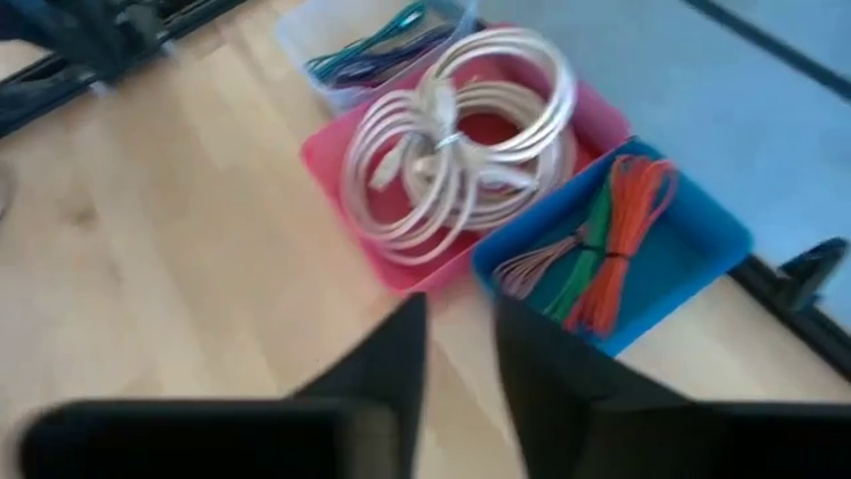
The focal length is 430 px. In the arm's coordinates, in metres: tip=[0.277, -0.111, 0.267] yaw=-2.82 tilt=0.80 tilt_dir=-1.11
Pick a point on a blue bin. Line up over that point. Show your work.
Blue bin: pixel (698, 241)
Where the gripper would land: (485, 399)
Offset right in the picture ≈ 0.188 m
Offset up in the picture ≈ 0.123 m
Picture right, in the arm's axes = (cos(yaw), sin(yaw)) = (cos(-2.82), sin(-2.82)) = (-0.949, -0.316)
Picture up, in the arm's axes = (-sin(yaw), cos(yaw)) = (0.316, -0.949)
Move = offset right × picture right + offset up × picture up = 0.188 × (-0.949, -0.316) + 0.123 × (0.316, -0.949) = (-0.140, -0.176) m
New position = tip + move = (0.277, -0.111) + (-0.140, -0.176) = (0.137, -0.287) m
Length of the move = √((-0.140)² + (-0.176)²) = 0.225 m
Lined up to begin with (within 0.02 m)? 0.225 ≥ 0.02, so no
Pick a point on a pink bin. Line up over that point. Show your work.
Pink bin: pixel (599, 124)
Where the gripper would land: (485, 399)
Offset right in the picture ≈ 0.121 m
Offset up in the picture ≈ 0.241 m
Picture right, in the arm's axes = (cos(yaw), sin(yaw)) = (cos(-2.82), sin(-2.82)) = (-0.949, -0.316)
Picture up, in the arm's axes = (-sin(yaw), cos(yaw)) = (0.316, -0.949)
Move = offset right × picture right + offset up × picture up = 0.121 × (-0.949, -0.316) + 0.241 × (0.316, -0.949) = (-0.039, -0.267) m
New position = tip + move = (0.277, -0.111) + (-0.039, -0.267) = (0.238, -0.378) m
Length of the move = √((-0.039)² + (-0.267)²) = 0.270 m
Lined up to begin with (within 0.02 m)? 0.270 ≥ 0.02, so no
